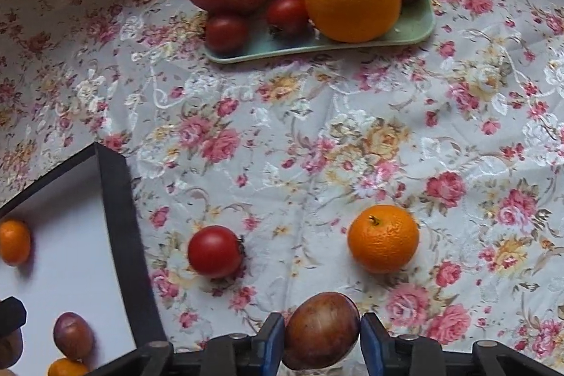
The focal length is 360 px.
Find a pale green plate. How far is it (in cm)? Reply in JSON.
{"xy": [416, 29], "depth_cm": 23.6}
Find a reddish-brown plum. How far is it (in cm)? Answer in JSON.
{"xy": [322, 332], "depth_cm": 12.4}
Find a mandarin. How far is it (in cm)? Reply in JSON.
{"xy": [383, 239], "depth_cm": 19.3}
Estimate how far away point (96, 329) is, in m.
0.237
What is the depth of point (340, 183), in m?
0.229
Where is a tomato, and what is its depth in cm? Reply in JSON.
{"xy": [215, 251], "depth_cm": 20.9}
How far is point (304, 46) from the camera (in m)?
0.245
